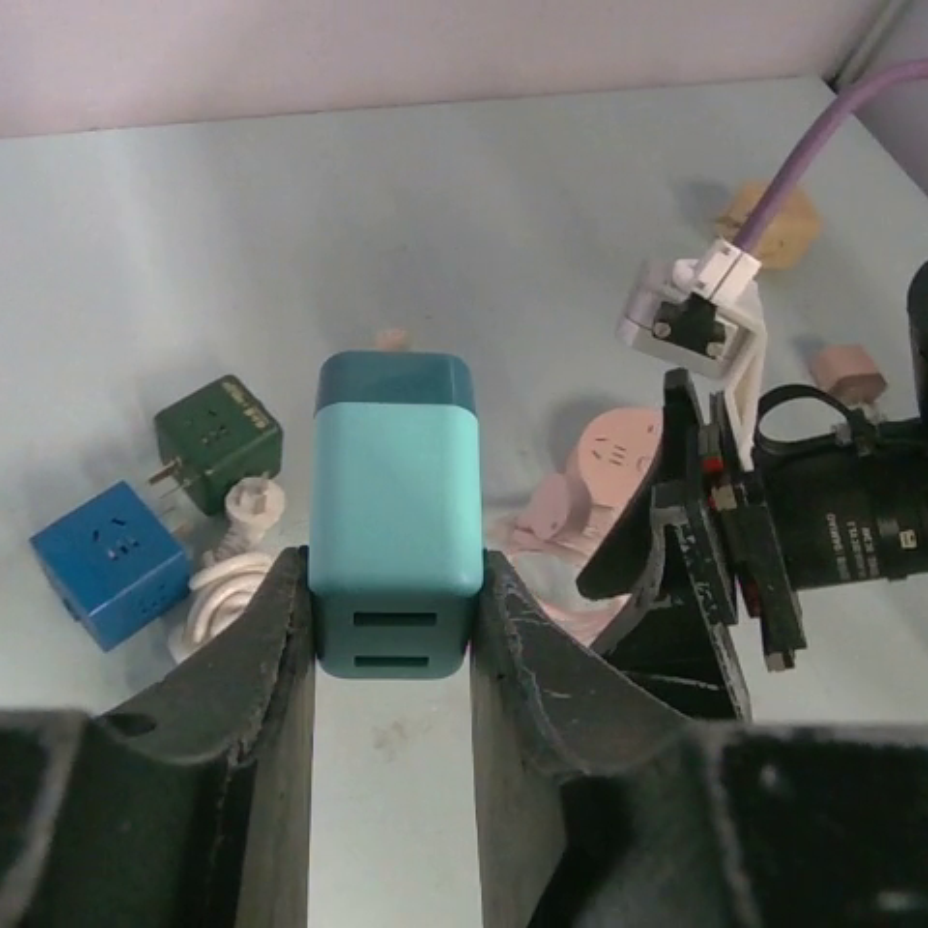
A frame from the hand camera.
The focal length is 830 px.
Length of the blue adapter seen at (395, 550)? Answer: I'd say 53 mm.
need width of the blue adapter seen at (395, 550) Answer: 25 mm, roughly.
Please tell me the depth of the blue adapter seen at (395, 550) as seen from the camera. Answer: Maybe 122 mm.
